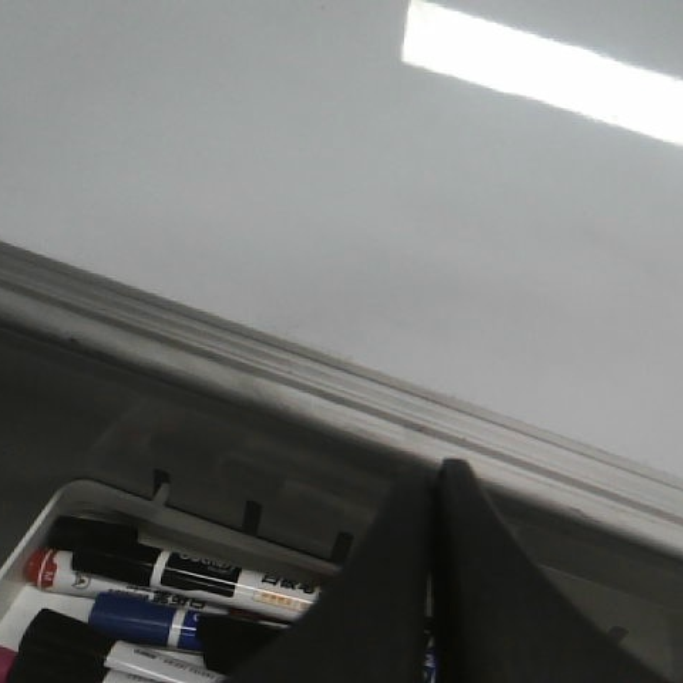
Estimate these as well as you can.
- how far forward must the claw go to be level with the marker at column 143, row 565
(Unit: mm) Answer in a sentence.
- The gripper's remaining advance to be level with the marker at column 143, row 565 is 133 mm.
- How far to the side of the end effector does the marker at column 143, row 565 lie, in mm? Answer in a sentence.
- The lateral shift required before the jaws line up with the marker at column 143, row 565 is 118 mm to the left.
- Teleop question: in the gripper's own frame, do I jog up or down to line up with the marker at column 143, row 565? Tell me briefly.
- Go down.
